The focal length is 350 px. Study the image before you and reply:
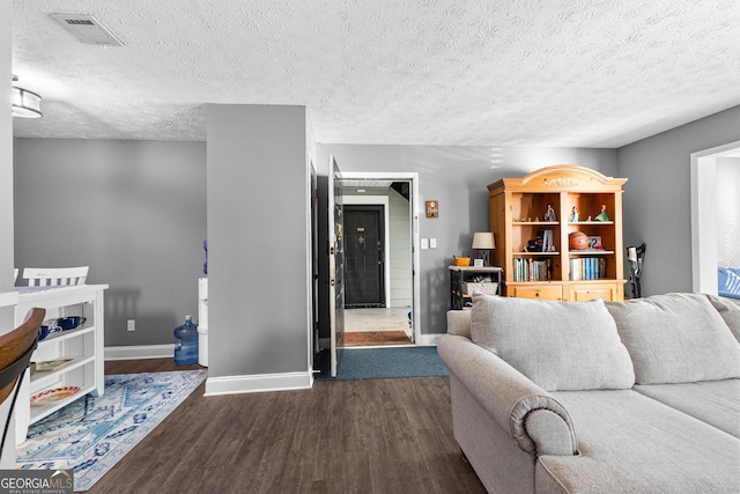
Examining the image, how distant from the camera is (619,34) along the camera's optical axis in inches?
84.0

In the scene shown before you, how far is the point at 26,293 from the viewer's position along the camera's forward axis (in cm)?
231

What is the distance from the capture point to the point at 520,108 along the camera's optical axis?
3.30 m

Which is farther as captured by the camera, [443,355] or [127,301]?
[127,301]

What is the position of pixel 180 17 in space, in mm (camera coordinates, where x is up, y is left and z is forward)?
(1270, 1049, 1940)

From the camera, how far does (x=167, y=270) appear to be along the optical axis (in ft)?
13.4

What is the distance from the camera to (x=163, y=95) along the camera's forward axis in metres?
2.92

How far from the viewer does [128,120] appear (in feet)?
11.4

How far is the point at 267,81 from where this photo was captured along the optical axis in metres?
2.69

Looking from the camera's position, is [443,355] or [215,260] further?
[215,260]

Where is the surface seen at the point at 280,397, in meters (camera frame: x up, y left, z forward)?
(-1.24, 0.74, 2.88)

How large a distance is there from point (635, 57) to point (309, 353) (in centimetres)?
338

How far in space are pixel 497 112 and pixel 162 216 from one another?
3859 mm

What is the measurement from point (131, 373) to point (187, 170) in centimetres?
226

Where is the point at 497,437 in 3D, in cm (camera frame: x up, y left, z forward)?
(-76, -51, 139)

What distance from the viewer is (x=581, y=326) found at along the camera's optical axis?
1.72 m

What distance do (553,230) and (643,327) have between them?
280cm

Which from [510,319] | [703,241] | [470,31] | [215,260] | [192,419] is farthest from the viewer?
[703,241]

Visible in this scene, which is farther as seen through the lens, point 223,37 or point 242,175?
point 242,175

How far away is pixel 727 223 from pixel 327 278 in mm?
5325

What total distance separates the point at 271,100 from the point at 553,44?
85.5 inches

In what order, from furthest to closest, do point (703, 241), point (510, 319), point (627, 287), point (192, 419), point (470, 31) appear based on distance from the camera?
point (627, 287) > point (703, 241) > point (192, 419) > point (470, 31) > point (510, 319)

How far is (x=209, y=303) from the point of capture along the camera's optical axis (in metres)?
3.02
